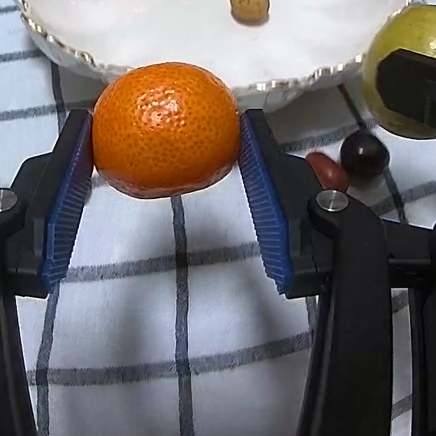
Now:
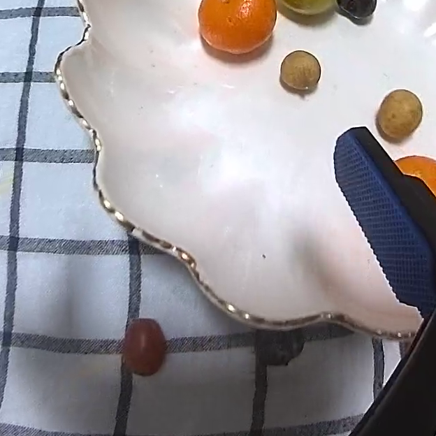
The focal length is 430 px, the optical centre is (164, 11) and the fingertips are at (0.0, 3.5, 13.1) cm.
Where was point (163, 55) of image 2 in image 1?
out of view
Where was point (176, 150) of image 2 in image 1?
[90, 36]
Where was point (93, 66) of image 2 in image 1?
out of view
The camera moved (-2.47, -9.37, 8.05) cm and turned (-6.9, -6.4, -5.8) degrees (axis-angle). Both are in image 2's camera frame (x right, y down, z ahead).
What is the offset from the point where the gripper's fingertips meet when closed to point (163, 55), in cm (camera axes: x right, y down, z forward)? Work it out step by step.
Match in image 1: out of view, so can't triangulate
Depth by eye ~ 25.0 cm
Right of the camera = (x - centre x) * depth / focal length = (163 - 164) * 25.0 / 430 = -0.1 cm
Down from the camera = (y - centre y) * depth / focal length = (55 - 11) * 25.0 / 430 = 2.6 cm
From the fingertips = (right, down, depth) - fingertips = (-0.1, 2.6, 25.0) - (0.0, 3.5, 13.1) = (-0.1, -0.9, 11.9) cm
Would closing now pinch that exact spot? no
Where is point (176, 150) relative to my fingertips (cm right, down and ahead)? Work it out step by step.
Match in image 1: (90, 36)
Lens distortion: small
Without the rotation = (90, 36) rotated by (6.9, 6.4, 5.8) degrees = (139, -21)
Shift in y = -21 - 150 = -171 px
Pixels from centre = -21 - 11 = -32 px
Depth = (focal length * move down - pixels from centre * move ahead) / shift = (430 * (-9.37) - (-32) * 8.05) / (-171) = (-4029.1 - (-257.6)) / (-171) = -3771.5 / (-171) = 22.1 cm
Right of the camera ~ 0.6 cm
Down from the camera ~ 7.4 cm
From the fingertips = (right, down, depth) - fingertips = (0.6, 7.4, 22.1) - (0.0, 3.5, 13.1) = (0.6, 3.9, 9.0) cm
Would closing now pinch that exact spot? no
